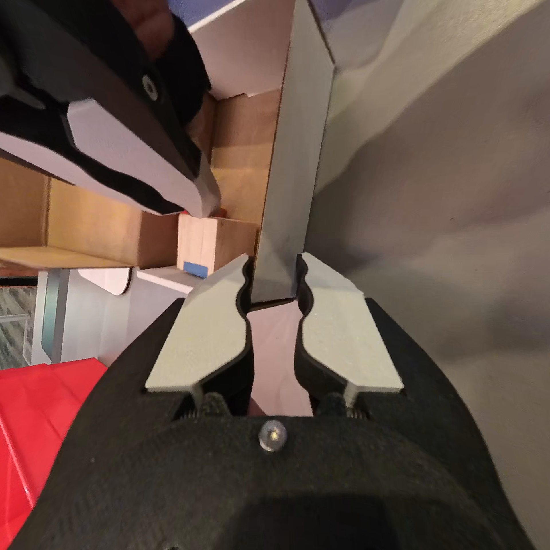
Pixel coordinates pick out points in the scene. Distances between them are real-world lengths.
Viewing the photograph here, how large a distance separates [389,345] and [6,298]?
19.124 ft

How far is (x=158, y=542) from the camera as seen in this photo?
0.120ft

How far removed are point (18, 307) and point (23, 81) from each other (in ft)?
16.294

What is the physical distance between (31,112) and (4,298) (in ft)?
19.224

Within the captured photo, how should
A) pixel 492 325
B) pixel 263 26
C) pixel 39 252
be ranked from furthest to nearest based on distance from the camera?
pixel 39 252 → pixel 263 26 → pixel 492 325

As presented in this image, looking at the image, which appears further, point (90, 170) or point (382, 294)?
point (382, 294)

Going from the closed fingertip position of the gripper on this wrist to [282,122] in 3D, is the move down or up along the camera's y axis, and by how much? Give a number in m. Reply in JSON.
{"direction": "up", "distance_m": 0.062}

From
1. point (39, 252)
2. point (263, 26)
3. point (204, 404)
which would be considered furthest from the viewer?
point (39, 252)

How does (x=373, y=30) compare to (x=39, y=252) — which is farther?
(x=39, y=252)

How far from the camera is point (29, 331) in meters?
3.006

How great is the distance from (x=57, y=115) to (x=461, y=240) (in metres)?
0.179

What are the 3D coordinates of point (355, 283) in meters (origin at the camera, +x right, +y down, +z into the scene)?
(0.048, 0.005, 0.137)

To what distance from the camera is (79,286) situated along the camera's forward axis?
37.0cm

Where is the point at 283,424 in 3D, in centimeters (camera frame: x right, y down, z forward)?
(0.2, 3.3, 5.1)

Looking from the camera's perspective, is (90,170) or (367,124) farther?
(367,124)

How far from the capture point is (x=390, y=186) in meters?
0.127

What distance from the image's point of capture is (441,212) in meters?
0.115

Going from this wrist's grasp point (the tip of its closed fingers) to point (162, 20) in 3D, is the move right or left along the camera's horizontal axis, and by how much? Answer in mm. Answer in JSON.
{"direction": "left", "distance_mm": 40}

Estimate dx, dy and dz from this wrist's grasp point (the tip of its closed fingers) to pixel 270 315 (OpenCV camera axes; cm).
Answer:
(-0.4, 4.0, 2.7)

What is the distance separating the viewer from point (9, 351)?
3502mm

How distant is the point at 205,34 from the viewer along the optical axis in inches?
5.31

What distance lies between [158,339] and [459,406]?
87 millimetres

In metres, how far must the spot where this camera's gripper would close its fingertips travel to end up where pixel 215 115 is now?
0.136

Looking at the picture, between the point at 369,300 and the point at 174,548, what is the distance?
0.273 feet

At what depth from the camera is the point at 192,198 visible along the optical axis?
0.378 ft

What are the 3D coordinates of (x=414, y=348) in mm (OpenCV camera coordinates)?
(43, 23, 72)

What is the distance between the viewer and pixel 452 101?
4.44 inches
